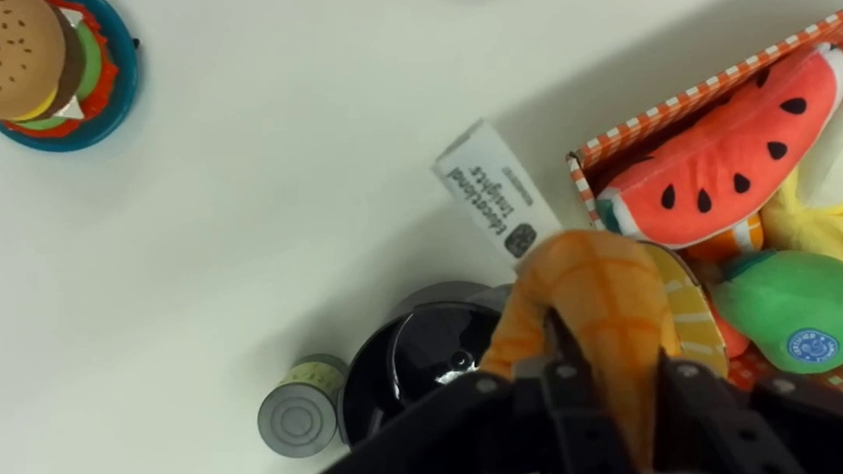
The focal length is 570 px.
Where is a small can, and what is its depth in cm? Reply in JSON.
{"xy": [299, 415], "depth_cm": 30.8}
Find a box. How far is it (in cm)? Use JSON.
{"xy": [647, 122], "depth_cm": 26.9}
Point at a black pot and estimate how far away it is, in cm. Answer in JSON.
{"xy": [368, 373], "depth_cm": 29.4}
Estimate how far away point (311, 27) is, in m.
0.339
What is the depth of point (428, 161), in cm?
35.4
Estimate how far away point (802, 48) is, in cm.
27.5
